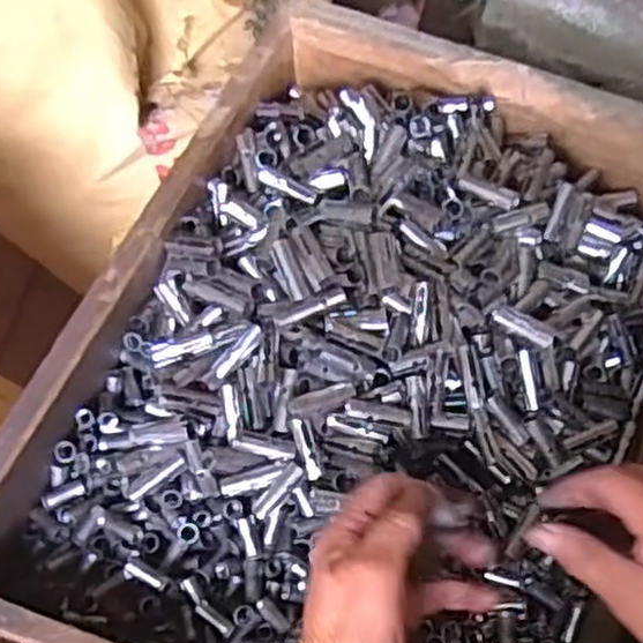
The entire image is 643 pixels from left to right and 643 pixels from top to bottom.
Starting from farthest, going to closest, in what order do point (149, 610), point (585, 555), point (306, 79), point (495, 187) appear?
point (306, 79), point (495, 187), point (149, 610), point (585, 555)

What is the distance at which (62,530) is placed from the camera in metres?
0.475

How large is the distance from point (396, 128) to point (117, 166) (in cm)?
32.7

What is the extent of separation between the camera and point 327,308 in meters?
0.494

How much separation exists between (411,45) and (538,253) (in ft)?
0.526

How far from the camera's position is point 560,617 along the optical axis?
450 mm

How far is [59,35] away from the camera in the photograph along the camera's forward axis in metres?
0.752

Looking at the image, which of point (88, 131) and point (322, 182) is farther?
point (88, 131)

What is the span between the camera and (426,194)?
53.9 cm

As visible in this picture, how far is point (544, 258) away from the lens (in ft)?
1.755

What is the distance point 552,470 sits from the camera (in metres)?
0.490

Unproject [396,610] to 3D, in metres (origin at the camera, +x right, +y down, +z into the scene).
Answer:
(0.034, 0.130, 0.356)

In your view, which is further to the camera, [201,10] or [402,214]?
[201,10]

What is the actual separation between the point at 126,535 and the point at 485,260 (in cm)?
26.8

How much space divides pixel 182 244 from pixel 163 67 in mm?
339

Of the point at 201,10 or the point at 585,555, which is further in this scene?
the point at 201,10

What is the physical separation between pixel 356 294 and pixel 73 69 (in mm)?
385

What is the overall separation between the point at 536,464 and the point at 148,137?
17.89 inches

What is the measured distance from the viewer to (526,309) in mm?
504

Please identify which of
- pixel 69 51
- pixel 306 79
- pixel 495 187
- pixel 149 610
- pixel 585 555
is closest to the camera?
pixel 585 555

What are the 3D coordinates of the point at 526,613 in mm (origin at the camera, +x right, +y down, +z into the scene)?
(119, 169, 453)

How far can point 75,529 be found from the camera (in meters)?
0.474

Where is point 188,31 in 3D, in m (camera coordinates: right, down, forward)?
(-0.117, -0.255, 0.818)
